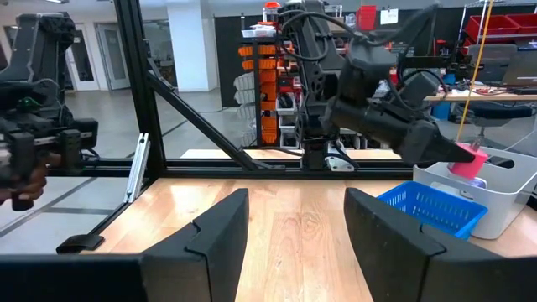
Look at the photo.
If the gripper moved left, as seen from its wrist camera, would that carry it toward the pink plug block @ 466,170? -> no
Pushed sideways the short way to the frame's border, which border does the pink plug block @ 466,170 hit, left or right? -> right
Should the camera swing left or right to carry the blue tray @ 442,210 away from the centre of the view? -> left
